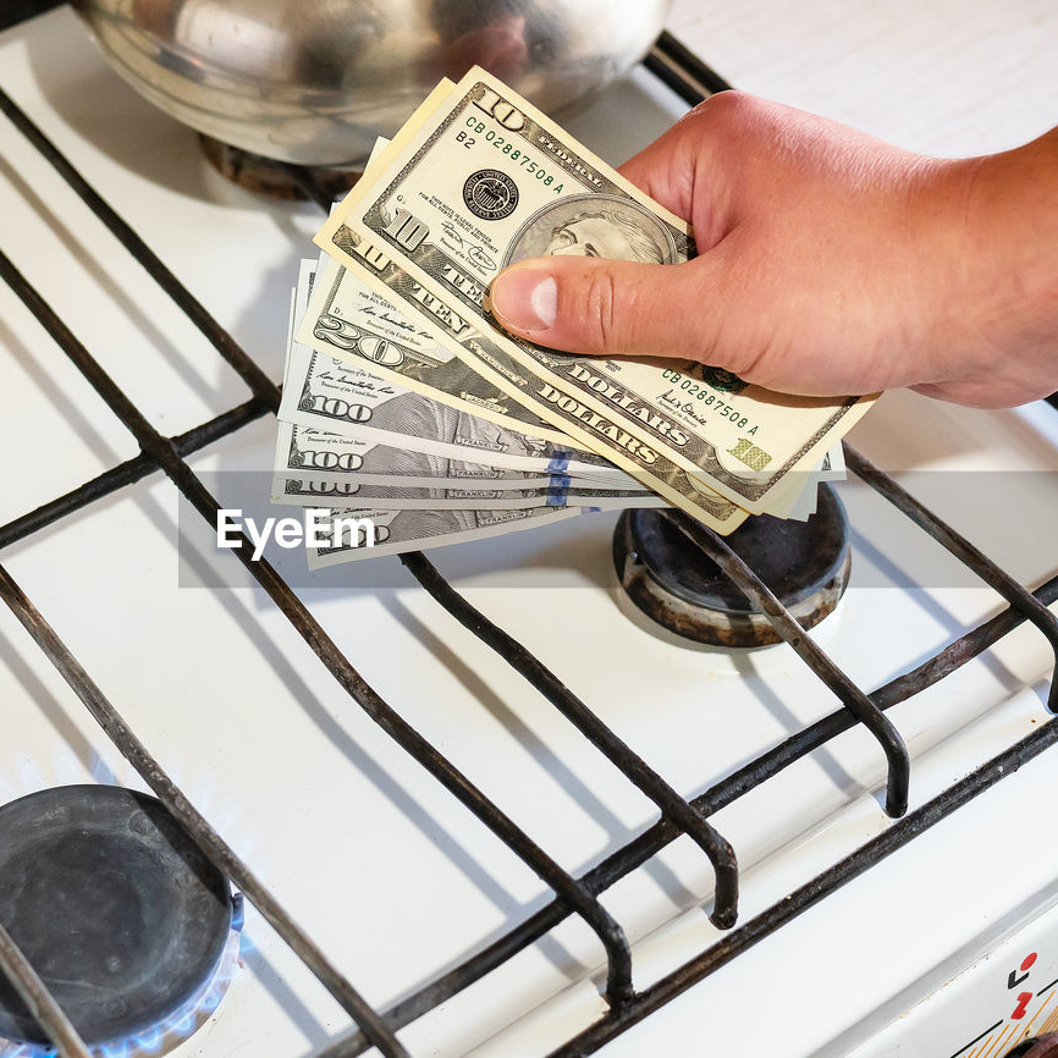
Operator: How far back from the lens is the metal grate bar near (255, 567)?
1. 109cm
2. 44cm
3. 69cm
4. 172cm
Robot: 3.
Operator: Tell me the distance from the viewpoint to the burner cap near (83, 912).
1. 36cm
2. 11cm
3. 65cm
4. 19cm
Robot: 3.
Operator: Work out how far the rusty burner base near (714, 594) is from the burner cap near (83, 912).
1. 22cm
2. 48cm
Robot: 1.
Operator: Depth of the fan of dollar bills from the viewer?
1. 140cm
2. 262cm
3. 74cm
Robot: 3.
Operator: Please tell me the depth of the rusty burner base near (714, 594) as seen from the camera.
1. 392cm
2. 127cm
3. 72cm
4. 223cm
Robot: 3.
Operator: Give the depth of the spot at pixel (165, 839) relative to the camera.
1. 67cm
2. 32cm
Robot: 1.
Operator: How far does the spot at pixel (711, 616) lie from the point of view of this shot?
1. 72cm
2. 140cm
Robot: 1.
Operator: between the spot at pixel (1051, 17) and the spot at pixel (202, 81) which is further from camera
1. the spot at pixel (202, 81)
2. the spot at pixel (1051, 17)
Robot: 2.
